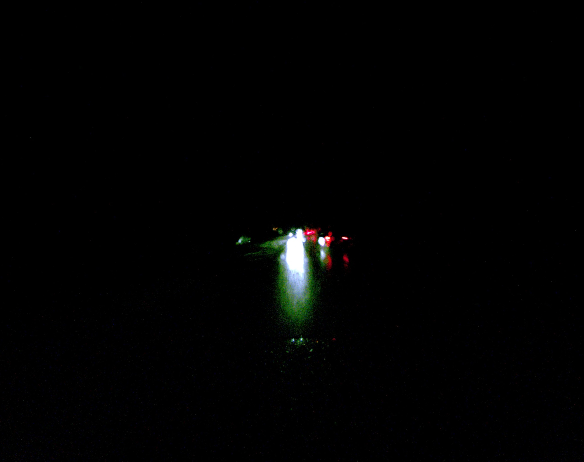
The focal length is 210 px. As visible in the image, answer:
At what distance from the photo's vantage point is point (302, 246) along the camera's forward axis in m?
21.0

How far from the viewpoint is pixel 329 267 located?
920cm

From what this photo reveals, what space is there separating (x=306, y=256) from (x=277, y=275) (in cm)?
531

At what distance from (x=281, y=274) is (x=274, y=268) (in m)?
1.31

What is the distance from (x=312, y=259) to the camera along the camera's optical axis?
11.9 metres

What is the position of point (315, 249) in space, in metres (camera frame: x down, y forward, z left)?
(1.38, 17.13, -1.85)

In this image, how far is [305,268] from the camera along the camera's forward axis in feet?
29.7

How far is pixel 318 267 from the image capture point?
920 centimetres

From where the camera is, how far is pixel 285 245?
22.9m

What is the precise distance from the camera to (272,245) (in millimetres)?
23581

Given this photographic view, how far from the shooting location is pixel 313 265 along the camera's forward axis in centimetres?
984

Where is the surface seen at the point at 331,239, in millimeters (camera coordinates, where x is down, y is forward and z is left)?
(423, 14296, -2681)

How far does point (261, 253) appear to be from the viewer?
16.4 metres

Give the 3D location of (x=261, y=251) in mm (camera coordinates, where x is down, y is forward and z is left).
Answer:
(1571, 18071, 2746)
